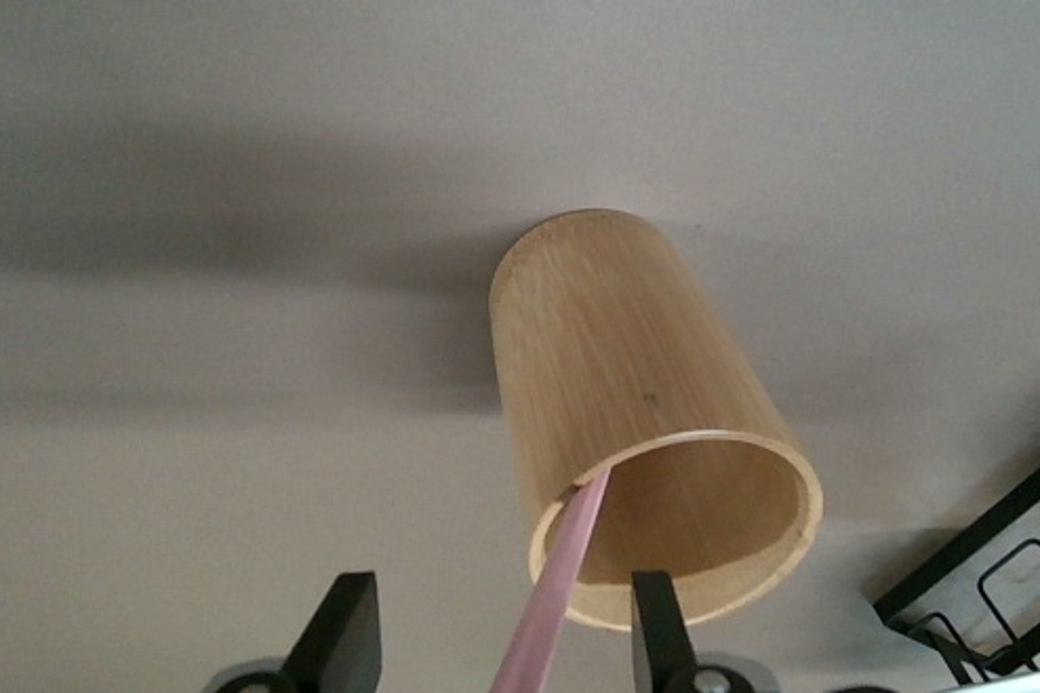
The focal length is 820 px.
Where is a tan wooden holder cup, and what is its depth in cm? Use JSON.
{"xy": [626, 378], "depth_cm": 21.9}
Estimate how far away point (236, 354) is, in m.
0.311
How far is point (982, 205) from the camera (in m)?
0.327
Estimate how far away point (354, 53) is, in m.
0.257
